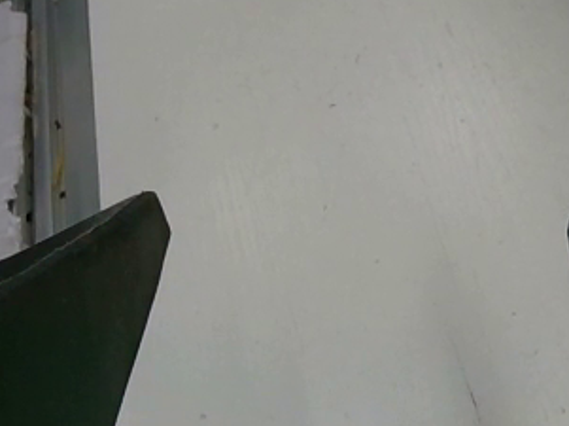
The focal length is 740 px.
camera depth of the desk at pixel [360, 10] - 42.8 cm
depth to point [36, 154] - 45.1 cm
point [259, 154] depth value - 40.1 cm
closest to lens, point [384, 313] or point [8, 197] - point [384, 313]
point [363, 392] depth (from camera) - 32.8 cm
